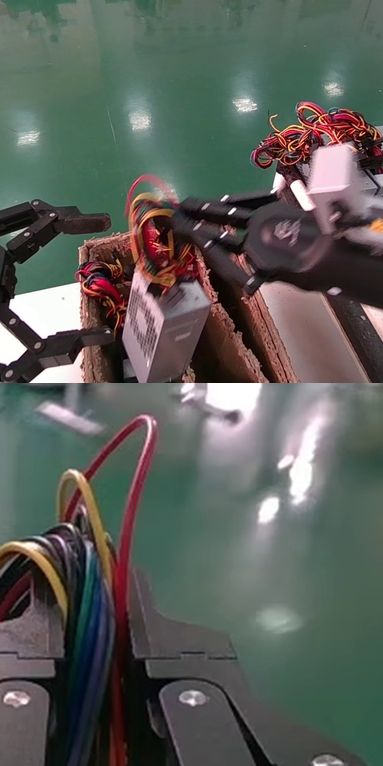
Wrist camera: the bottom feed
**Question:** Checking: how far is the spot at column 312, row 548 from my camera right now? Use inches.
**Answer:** 118.4

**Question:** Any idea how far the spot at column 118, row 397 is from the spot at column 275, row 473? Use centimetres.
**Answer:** 112.5

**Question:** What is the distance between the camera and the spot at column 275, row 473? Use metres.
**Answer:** 3.617

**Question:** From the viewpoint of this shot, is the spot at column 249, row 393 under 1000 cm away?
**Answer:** Yes.

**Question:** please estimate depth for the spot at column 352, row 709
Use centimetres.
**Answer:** 219.1

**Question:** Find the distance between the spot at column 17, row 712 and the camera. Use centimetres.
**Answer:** 10.5

